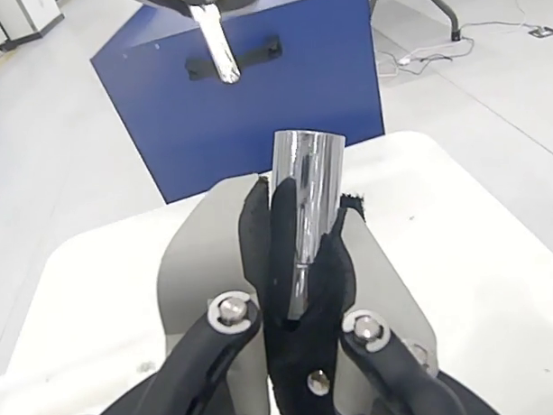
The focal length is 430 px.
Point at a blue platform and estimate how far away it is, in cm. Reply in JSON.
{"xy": [204, 133], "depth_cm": 69.4}
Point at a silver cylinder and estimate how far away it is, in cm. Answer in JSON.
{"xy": [304, 155], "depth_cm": 12.0}
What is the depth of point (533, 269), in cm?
42.2
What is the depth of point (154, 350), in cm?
40.9
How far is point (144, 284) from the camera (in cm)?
54.0
